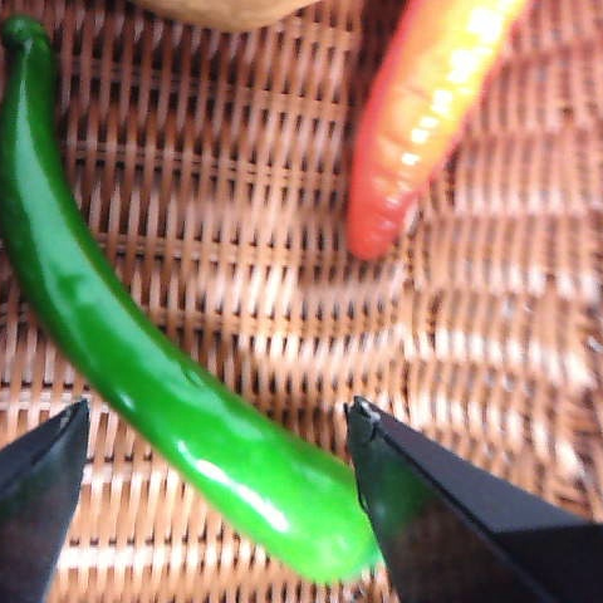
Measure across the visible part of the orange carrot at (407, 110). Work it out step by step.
Physical span ≈ 2.7 cm
Edges: (371, 93), (460, 136)
Apparent span = sqrt((460 - 371)^2 + (136 - 93)^2) = 99 px
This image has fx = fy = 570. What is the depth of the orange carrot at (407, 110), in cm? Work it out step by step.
Distance from the camera = focal length * physical span / apparent span = 570 * 2.7 / 99 = 15.5 cm
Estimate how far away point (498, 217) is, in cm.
16.3
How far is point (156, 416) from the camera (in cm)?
13.7
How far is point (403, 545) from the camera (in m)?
0.10
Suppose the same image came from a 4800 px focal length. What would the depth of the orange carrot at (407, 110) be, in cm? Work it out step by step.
Distance from the camera = focal length * physical span / apparent span = 4800 * 2.7 / 99 = 130.9 cm
